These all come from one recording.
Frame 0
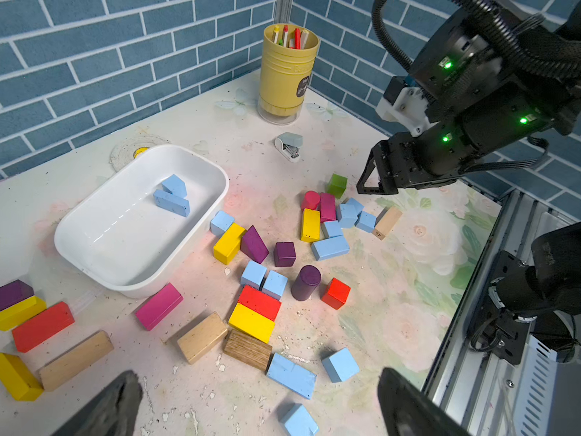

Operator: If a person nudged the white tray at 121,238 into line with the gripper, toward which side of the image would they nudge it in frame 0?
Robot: right
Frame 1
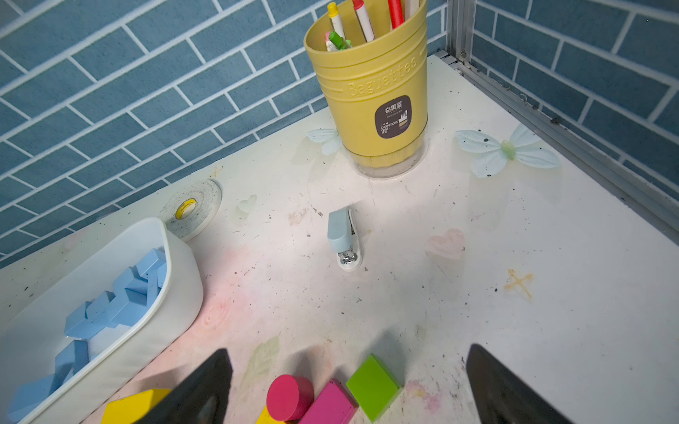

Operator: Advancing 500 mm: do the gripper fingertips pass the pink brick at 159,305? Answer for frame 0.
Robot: yes
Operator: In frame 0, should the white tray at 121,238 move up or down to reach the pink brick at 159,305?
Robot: down
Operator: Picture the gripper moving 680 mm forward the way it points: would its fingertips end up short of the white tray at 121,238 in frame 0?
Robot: no
